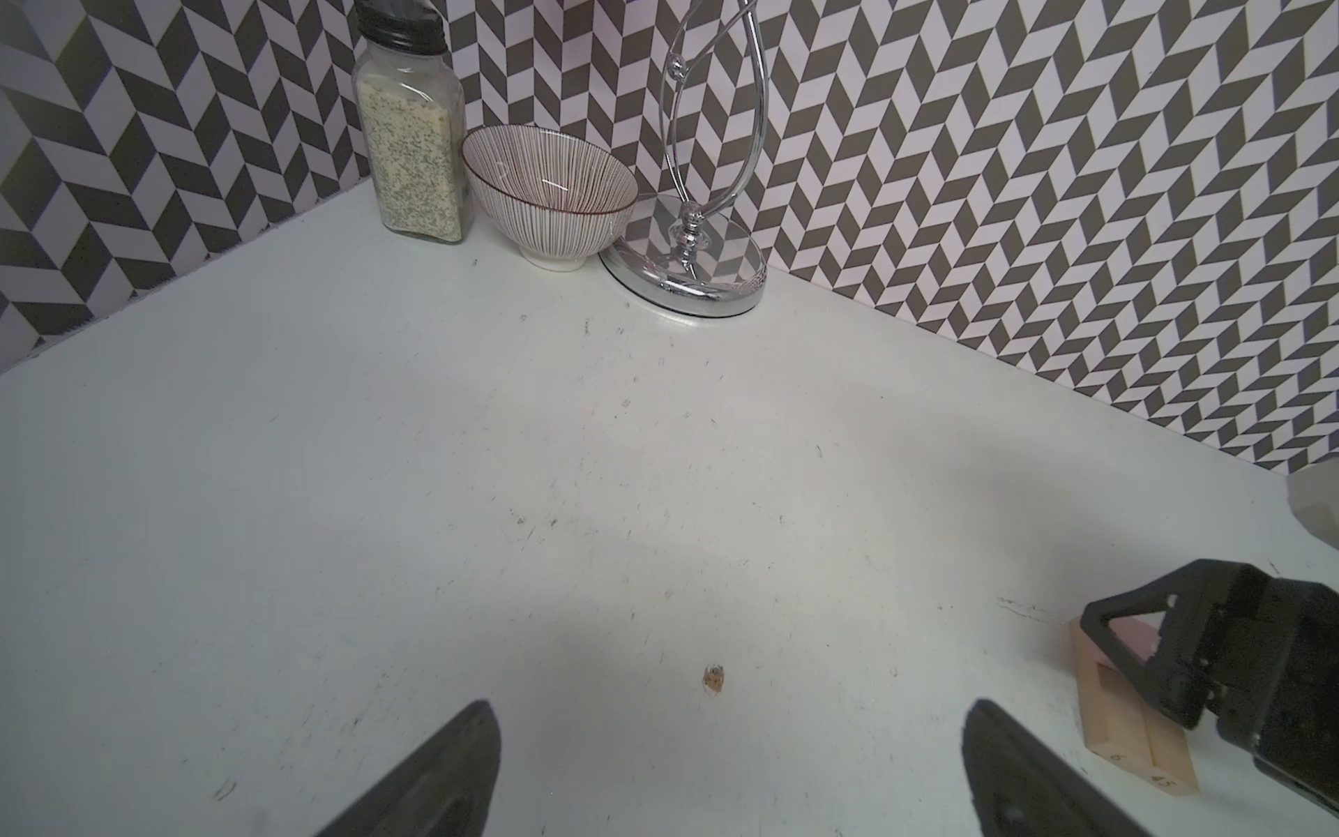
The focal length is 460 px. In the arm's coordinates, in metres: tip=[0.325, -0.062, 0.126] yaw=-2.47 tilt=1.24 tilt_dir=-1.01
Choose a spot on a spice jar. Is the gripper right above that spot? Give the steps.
Spice jar: pixel (411, 94)
Where the gripper would land: (628, 816)
Offset right in the image: about -0.179 m
Offset up in the image: about 0.303 m
Image right, in the arm's axes = (cos(yaw), sin(yaw)) = (cos(-2.47), sin(-2.47)) = (-0.783, -0.622)
Image up, in the arm's axes = (-sin(yaw), cos(yaw)) = (0.622, -0.783)
Move = offset right * image right + offset up * image up = -0.179 * (-0.783, -0.622) + 0.303 * (0.622, -0.783) = (0.329, -0.126) m
New position = tip + move = (0.325, -0.062) + (0.329, -0.126) = (0.654, -0.188) m
Length of the move = sqrt(0.329^2 + (-0.126)^2) = 0.352 m
Lined up (within 0.02 m)? 0.352 >= 0.02, so no
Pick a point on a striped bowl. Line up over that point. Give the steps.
Striped bowl: pixel (555, 190)
Where the gripper would land: (628, 816)
Offset right in the image: about -0.110 m
Offset up in the image: about 0.375 m
Image right, in the arm's axes = (cos(yaw), sin(yaw)) = (cos(-2.47), sin(-2.47)) = (-0.783, -0.622)
Image up, in the arm's axes = (-sin(yaw), cos(yaw)) = (0.622, -0.783)
Move = offset right * image right + offset up * image up = -0.110 * (-0.783, -0.622) + 0.375 * (0.622, -0.783) = (0.319, -0.225) m
New position = tip + move = (0.325, -0.062) + (0.319, -0.225) = (0.644, -0.287) m
Length of the move = sqrt(0.319^2 + (-0.225)^2) = 0.390 m
Lined up before the move (within 0.02 m)? 0.390 >= 0.02, so no
